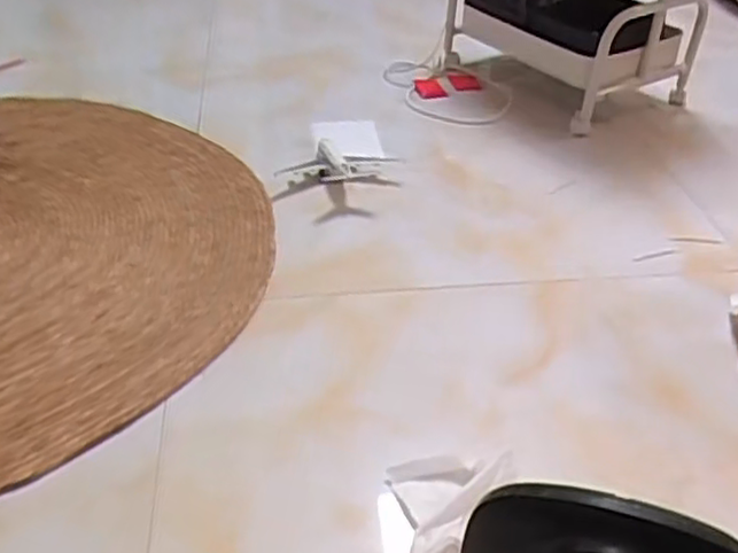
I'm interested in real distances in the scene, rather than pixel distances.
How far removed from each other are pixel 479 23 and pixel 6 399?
1.158m

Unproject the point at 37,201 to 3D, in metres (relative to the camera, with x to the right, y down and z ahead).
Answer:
(-0.498, -0.113, 1.208)

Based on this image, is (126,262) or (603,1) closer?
(126,262)

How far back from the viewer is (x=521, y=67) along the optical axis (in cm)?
154.1

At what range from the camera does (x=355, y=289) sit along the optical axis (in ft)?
3.435

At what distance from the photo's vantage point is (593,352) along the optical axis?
95.9 cm

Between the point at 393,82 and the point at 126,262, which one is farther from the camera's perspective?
the point at 393,82

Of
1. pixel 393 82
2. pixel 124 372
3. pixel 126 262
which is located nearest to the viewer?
pixel 124 372

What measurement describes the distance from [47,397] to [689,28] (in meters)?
1.289

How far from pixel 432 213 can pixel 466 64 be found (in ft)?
2.040

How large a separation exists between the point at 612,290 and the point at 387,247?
1.027 feet

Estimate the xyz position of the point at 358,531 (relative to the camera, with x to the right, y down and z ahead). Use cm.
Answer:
(-1.0, 23.8, 74.0)

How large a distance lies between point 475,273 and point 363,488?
15.57 inches

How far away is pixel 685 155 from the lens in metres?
1.371

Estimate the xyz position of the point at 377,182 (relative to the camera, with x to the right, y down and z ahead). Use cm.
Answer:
(1.3, -14.9, 126.3)

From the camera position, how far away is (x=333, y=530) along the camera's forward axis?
739 mm

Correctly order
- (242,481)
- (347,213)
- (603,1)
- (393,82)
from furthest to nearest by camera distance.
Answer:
(393,82) > (603,1) > (347,213) > (242,481)

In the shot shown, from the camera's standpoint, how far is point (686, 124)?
4.804 feet

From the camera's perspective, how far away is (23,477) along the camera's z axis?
777mm

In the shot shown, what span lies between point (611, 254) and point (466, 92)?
58.2 centimetres

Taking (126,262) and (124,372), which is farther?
(126,262)

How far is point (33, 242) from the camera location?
3.664 ft

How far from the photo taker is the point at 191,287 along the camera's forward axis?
1.036 meters
